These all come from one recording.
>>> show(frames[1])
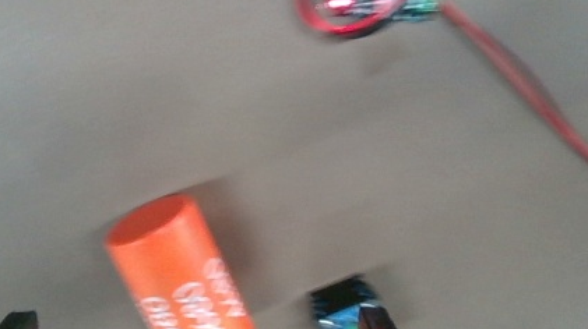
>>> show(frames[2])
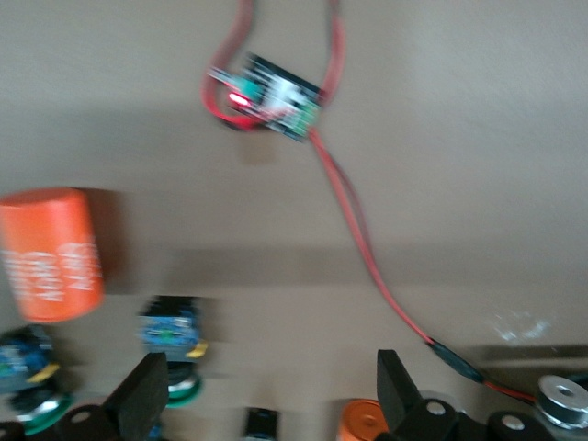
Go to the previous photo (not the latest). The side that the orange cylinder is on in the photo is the left.
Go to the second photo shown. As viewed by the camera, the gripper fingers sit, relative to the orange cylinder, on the right.
